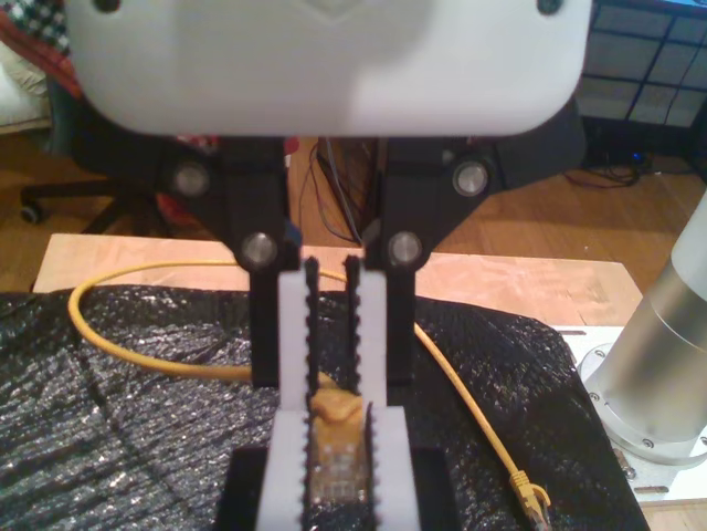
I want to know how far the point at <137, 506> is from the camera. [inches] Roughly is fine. Looks like 15 inches.
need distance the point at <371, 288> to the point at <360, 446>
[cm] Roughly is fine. The distance is about 3 centimetres.
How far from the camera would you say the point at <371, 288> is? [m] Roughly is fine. Close to 0.14 metres.
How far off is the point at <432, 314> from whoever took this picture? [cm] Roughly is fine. It's 52 centimetres away.
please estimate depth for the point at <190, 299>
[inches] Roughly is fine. That's 19 inches.
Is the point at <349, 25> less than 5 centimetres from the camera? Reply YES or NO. NO
